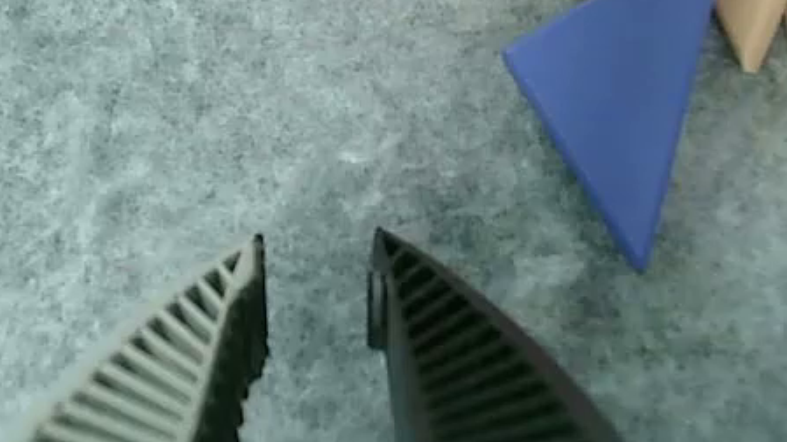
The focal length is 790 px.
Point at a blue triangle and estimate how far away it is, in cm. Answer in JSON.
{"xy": [607, 74], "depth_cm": 14.4}
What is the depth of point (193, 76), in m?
0.160
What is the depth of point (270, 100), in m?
0.159
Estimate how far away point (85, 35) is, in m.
0.163
